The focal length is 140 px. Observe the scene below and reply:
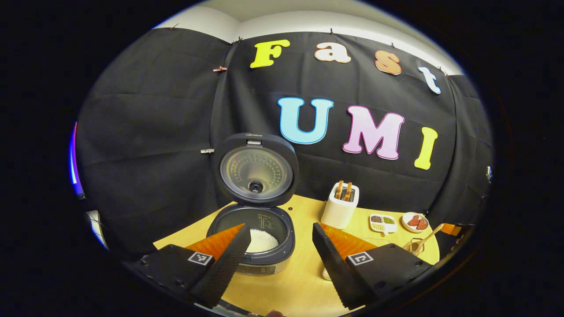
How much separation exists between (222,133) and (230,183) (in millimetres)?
696

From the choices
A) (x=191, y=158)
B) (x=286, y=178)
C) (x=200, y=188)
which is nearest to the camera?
(x=286, y=178)

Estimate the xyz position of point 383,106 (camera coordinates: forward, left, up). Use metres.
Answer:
(0.589, -0.569, 0.347)

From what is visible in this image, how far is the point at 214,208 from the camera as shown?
1.025 meters

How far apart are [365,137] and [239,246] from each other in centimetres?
79.3

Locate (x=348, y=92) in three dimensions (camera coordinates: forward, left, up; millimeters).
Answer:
(648, -377, 443)

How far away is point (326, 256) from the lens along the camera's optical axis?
0.087 meters

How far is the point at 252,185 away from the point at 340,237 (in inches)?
12.84

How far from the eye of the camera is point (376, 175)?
68.0 centimetres

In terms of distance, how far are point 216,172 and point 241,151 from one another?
11.4 cm

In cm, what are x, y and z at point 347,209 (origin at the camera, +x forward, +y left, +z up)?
(47.5, -25.4, -21.6)

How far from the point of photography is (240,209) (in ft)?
1.334

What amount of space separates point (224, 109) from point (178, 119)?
1.197 ft

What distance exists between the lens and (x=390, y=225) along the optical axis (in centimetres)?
46.9

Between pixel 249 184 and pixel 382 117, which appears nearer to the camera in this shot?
pixel 249 184

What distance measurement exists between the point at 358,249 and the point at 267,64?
3.609 ft

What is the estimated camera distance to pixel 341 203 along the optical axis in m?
0.483

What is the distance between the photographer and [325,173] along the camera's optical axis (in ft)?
2.588

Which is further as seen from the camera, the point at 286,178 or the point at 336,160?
the point at 336,160

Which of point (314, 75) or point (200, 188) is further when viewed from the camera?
point (200, 188)

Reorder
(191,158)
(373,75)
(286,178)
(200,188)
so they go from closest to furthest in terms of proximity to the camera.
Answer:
(286,178) < (373,75) < (191,158) < (200,188)

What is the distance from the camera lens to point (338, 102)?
2.249 feet

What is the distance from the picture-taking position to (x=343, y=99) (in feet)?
2.202
